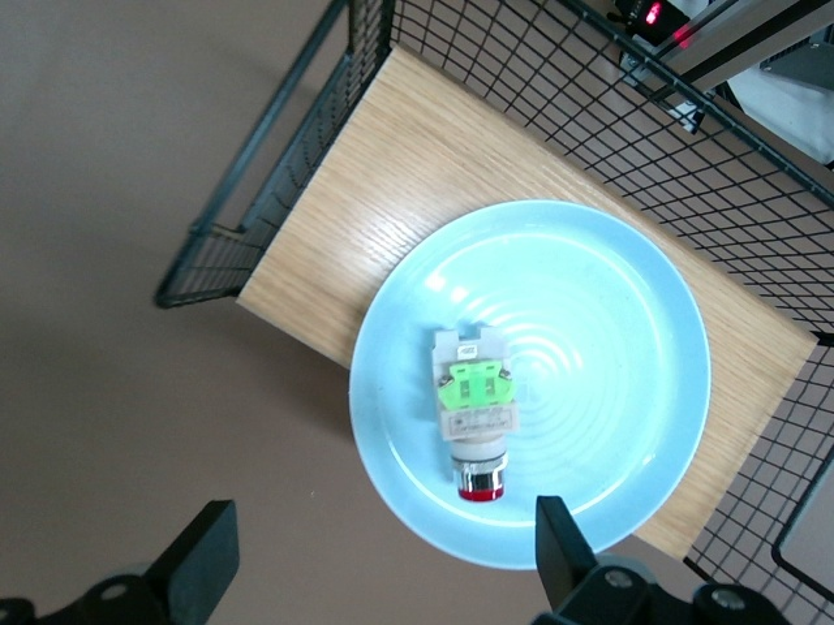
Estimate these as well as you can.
**how far left or right do the fingers have to go to be in line with the button seen at (477, 418)**
37 mm right

**If the gripper moves 180 mm in the direction it points, is it still short of the plate seen at (613, 350), or not?**
no

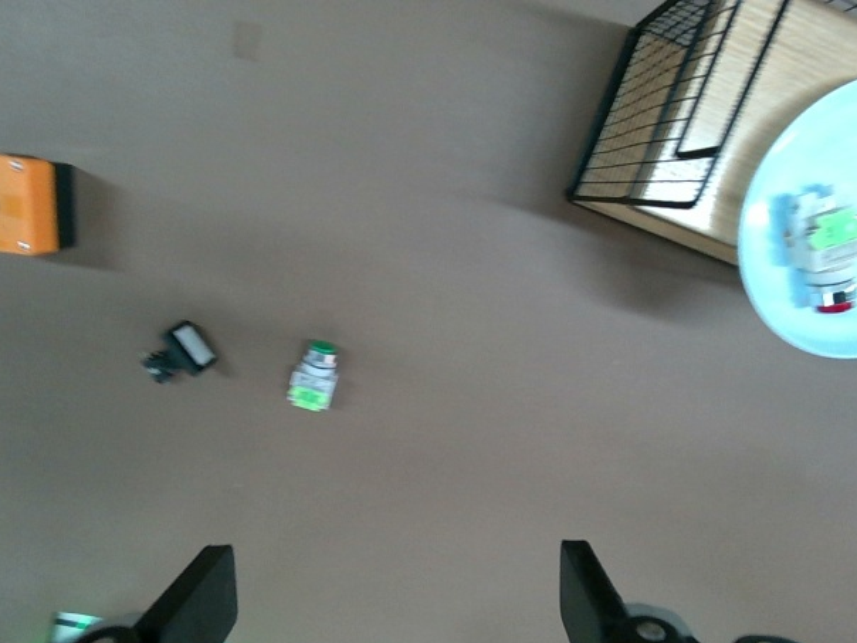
**how far left or right do the fingers have to go to be in line with the plate seen at (843, 141)**
277 mm right

**If the gripper moves 400 mm in the direction it points, is it still short of the plate seen at (843, 141), or not?**
no

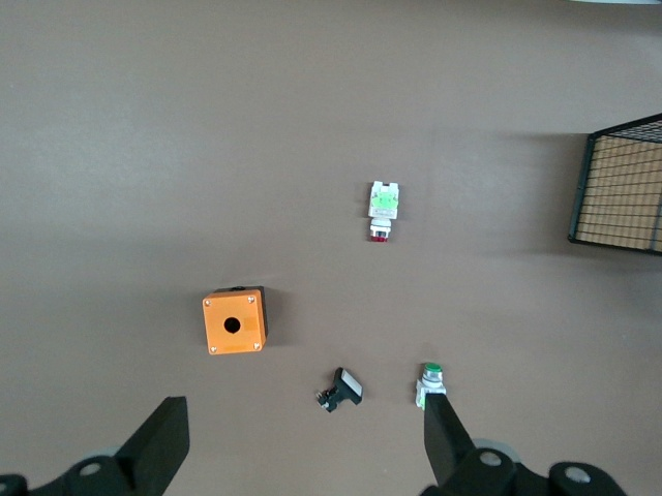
**how far left or right do the fingers have to go to be in line with the red button seen at (383, 210)**
76 mm right

**If the gripper moves 700 mm in the direction it points, is it still short of the red button seen at (383, 210), or not?**
no

